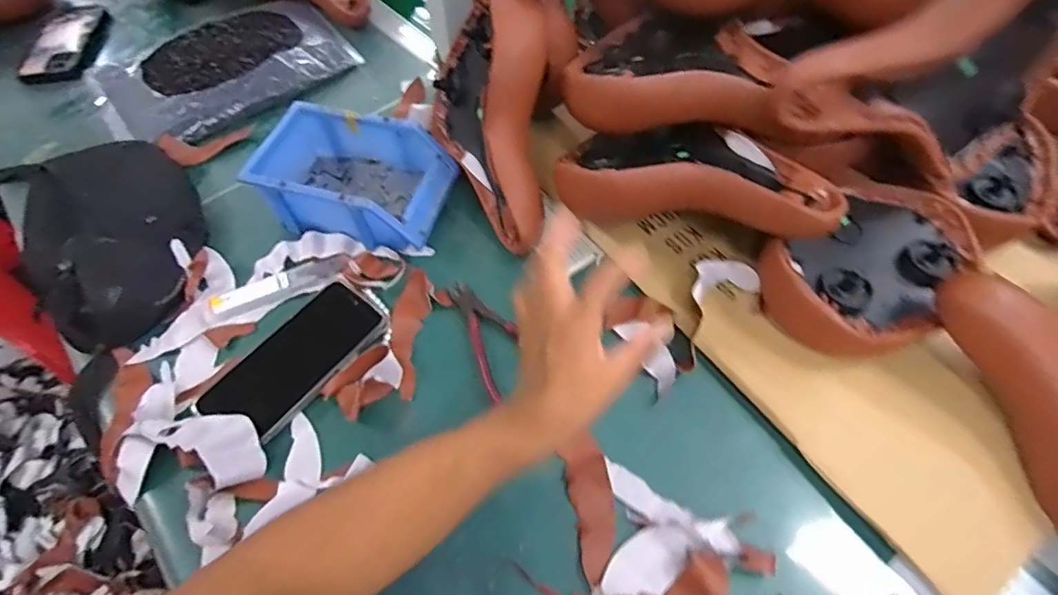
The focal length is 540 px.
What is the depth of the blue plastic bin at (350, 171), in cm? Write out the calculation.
Opposite edges: (250, 156), (448, 195)
Actual size across the view: about 20.7 cm
Size in the image = sqrt((448 - 250)^2 + (195 - 156)^2) = 202 px
Distance from the camera = focal length * actual size / size in the image = 540 * 20.7 / 202 = 55.3 cm
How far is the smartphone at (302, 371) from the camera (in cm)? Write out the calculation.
Opposite edges: (207, 415), (351, 286)
Actual size across the view: about 17.1 cm
Size in the image = sqrt((351 - 207)^2 + (415 - 286)^2) = 193 px
Distance from the camera = focal length * actual size / size in the image = 540 * 17.1 / 193 = 47.8 cm
